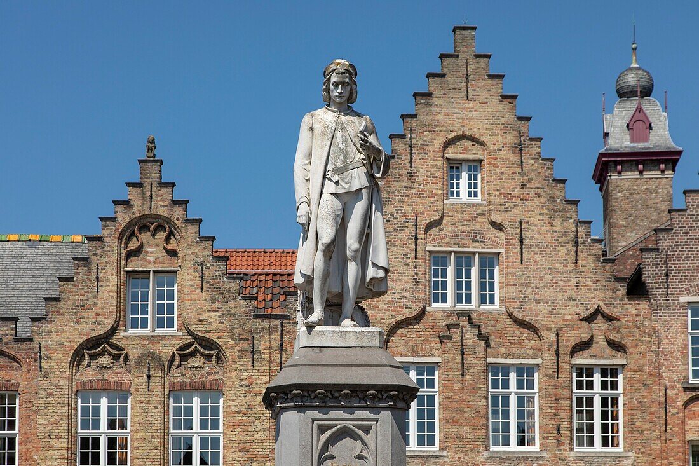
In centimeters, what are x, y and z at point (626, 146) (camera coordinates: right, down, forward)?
(926, -288, 4859)

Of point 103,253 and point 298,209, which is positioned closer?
point 298,209

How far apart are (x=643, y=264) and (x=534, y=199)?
2942 millimetres

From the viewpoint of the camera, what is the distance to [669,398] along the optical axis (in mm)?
33031

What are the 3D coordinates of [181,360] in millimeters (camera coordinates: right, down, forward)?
(-3830, 2896, 33188)

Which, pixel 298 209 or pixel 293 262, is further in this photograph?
pixel 293 262

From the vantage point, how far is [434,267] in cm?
3359

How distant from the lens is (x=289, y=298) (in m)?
33.7

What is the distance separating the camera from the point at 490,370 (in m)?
33.2

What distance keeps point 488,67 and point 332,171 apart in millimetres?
21098

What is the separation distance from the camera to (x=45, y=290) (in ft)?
122

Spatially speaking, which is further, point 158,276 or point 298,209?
point 158,276

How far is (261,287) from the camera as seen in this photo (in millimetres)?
35250

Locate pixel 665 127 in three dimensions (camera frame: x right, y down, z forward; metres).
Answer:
(10.77, -3.60, 49.69)

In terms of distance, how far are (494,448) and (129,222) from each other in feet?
32.1

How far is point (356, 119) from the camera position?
45.5ft

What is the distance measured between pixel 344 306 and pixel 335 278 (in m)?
0.27

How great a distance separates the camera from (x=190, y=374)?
3312 centimetres

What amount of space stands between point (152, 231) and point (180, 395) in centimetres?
383

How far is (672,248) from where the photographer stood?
33.7 metres

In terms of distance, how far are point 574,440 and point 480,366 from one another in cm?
274
